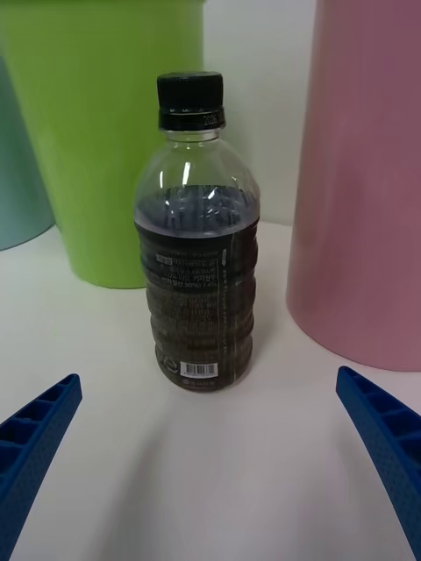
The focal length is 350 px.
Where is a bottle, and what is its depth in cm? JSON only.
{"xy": [196, 237], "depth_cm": 16.0}
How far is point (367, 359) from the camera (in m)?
0.240
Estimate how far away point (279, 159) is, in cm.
38.6
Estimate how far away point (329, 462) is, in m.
0.191
